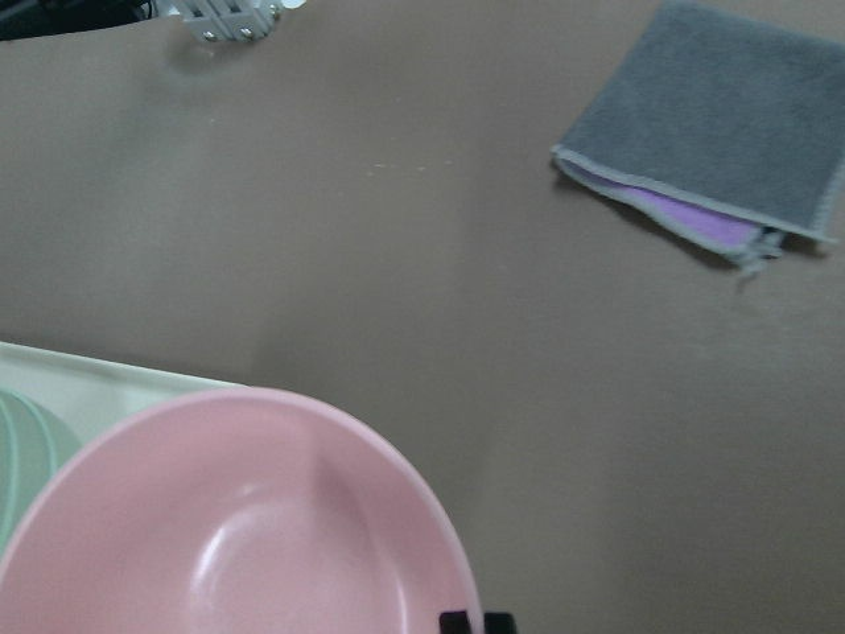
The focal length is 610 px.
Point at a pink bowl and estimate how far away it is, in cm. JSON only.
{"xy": [242, 509], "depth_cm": 21.1}
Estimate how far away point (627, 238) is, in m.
0.313
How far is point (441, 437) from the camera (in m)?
0.306
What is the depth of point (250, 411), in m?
0.190
